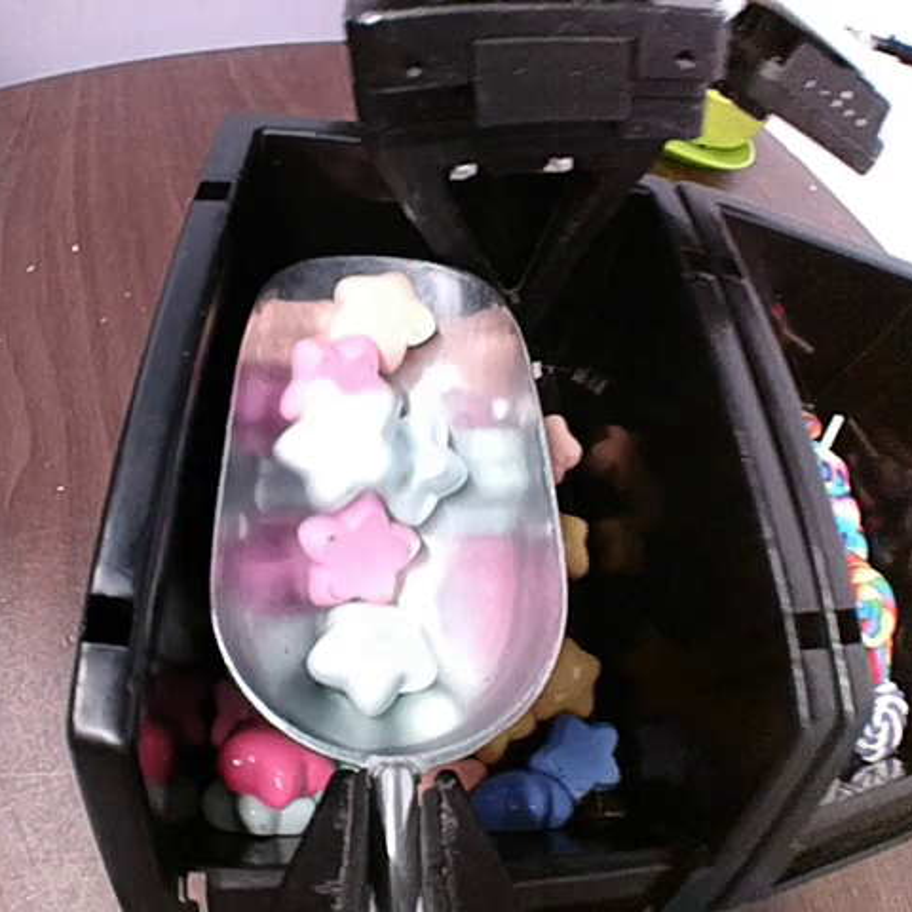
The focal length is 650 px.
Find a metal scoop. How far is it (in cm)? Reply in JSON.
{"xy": [483, 588], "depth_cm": 10.4}
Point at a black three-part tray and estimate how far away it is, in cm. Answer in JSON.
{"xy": [738, 692], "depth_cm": 10.3}
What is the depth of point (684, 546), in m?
0.127
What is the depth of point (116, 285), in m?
0.247
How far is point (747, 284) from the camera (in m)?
0.137
